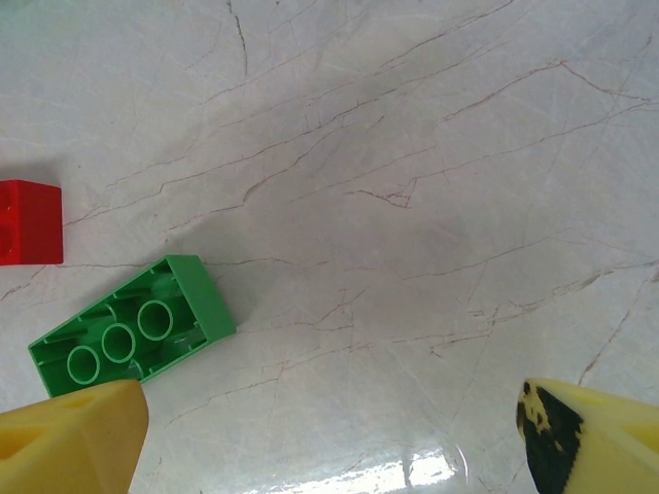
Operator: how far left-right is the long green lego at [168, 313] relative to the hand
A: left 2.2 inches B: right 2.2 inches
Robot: A
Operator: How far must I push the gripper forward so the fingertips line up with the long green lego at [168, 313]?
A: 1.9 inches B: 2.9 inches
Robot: A
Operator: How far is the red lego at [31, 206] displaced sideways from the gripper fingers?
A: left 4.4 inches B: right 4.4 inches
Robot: A
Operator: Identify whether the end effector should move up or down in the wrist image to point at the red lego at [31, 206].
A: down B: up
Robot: B
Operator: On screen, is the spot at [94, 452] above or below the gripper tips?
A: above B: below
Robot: B
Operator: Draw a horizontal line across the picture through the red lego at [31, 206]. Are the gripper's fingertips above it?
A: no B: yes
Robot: A
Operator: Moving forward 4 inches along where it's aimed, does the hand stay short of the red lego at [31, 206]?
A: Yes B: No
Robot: B
